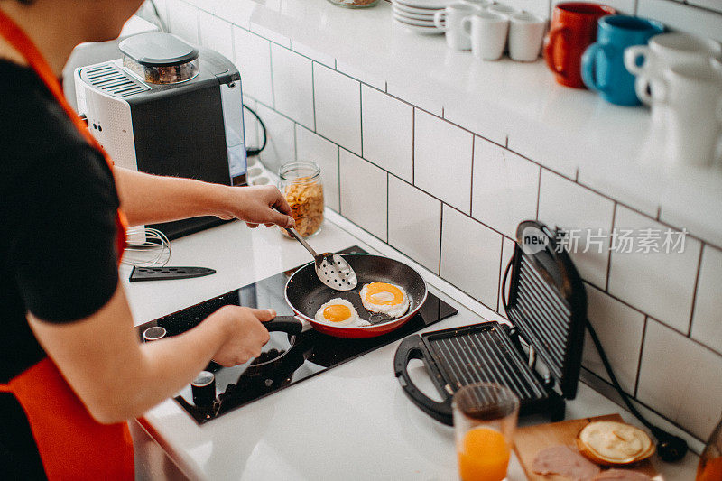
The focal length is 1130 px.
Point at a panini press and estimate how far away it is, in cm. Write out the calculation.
Position in the image: (516, 344)
Edges: (426, 412), (579, 277)
Size in pixels = sqrt((579 - 426)**2 + (412 - 277)**2) = 204 px
Real size ~ 28.7 cm
Depth = focal length * real size / size in pixels = 1130 * 28.7 / 204 = 159.0 cm
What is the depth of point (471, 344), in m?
1.659
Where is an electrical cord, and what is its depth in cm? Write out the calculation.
Position in the image: (662, 437)
Edges: (587, 319), (677, 460)
Size in pixels = sqrt((677 - 587)**2 + (460 - 319)**2) = 167 px
Real size ~ 21.9 cm
Depth = focal length * real size / size in pixels = 1130 * 21.9 / 167 = 148.2 cm
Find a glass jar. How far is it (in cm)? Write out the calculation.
Position in the image: (303, 195)
Edges: (296, 162), (311, 235)
Size in pixels = sqrt((311 - 296)**2 + (235 - 162)**2) = 75 px
Real size ~ 13.1 cm
Depth = focal length * real size / size in pixels = 1130 * 13.1 / 75 = 197.4 cm
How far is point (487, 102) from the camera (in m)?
1.252
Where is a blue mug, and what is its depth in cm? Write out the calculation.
Position in the image: (612, 57)
Edges: (602, 97), (630, 16)
Size in pixels = sqrt((630 - 602)**2 + (97 - 16)**2) = 86 px
Real size ~ 9.5 cm
Depth = focal length * real size / size in pixels = 1130 * 9.5 / 86 = 124.8 cm
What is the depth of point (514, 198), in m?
1.671
